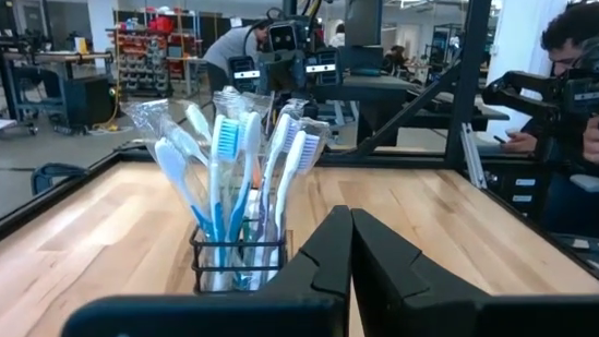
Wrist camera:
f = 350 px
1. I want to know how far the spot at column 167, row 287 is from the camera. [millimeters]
366 millimeters
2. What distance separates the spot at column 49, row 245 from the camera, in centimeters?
42.7 centimeters
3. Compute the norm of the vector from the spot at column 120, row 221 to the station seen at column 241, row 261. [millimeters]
275 millimeters
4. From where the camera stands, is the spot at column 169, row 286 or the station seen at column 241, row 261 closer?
the station seen at column 241, row 261
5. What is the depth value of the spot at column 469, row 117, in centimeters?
71.3 centimeters
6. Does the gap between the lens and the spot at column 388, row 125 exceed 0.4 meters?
yes
